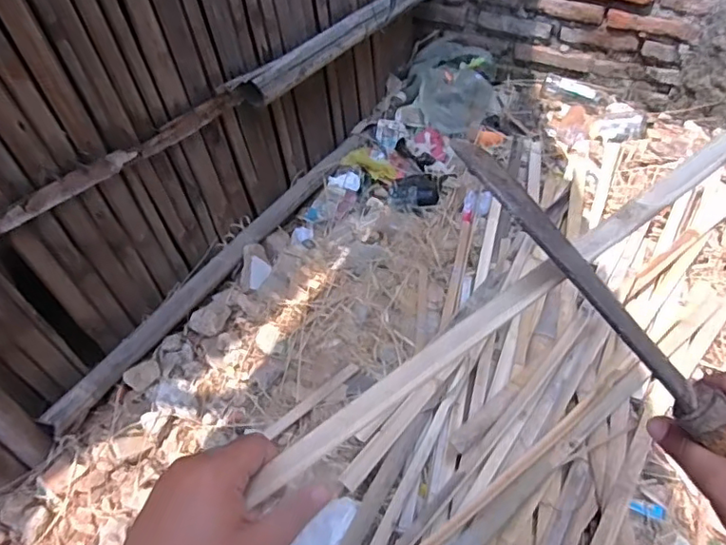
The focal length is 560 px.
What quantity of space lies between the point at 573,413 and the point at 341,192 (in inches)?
27.83

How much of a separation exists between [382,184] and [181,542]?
1.05 m

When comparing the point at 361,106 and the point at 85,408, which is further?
the point at 361,106

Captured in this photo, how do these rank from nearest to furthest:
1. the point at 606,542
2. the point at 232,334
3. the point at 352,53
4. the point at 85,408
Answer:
the point at 606,542
the point at 85,408
the point at 232,334
the point at 352,53

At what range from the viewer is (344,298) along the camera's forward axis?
109.2 centimetres

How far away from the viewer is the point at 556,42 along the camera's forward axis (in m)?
1.45

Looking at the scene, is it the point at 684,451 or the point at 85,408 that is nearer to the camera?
the point at 684,451

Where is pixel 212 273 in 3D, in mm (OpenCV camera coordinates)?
(-293, 1, 1099)

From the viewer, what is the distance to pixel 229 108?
1064 mm

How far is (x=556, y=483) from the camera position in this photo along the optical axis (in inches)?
31.06

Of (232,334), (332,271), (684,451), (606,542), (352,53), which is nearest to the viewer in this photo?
(684,451)

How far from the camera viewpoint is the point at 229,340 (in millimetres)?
1028

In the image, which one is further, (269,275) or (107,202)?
(269,275)

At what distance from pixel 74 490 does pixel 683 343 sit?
3.225 feet

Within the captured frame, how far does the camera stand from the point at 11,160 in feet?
2.59

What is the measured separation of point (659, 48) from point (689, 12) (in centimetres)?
9.5

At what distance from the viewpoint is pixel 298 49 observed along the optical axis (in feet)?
3.77

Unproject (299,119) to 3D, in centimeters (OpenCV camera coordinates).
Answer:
(-14.1, -34.2, 125.1)

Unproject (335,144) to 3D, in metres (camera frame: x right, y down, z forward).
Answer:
(-0.067, -0.319, 1.393)

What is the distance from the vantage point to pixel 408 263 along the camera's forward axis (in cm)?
112.8

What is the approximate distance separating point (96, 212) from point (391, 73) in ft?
2.90

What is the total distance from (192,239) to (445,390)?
55.0 centimetres

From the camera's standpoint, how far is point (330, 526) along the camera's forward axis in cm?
80.4
